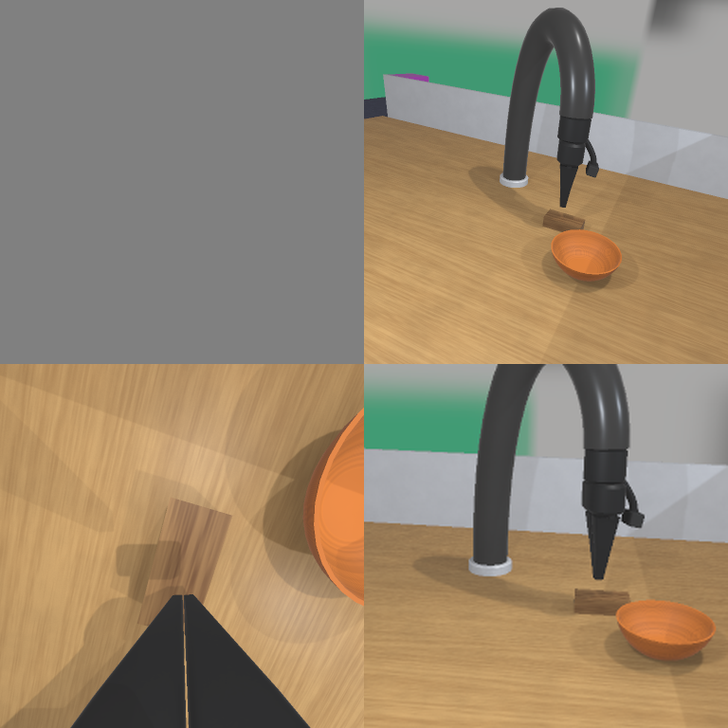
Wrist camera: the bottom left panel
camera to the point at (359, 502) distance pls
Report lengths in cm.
14.6 centimeters

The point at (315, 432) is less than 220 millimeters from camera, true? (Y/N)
Y

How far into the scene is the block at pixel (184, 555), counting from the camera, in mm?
124 millimeters

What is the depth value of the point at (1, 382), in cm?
12.3 centimeters

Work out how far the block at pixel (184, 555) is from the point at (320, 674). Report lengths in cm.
19.6 centimeters

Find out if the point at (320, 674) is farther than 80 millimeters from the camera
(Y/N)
Y

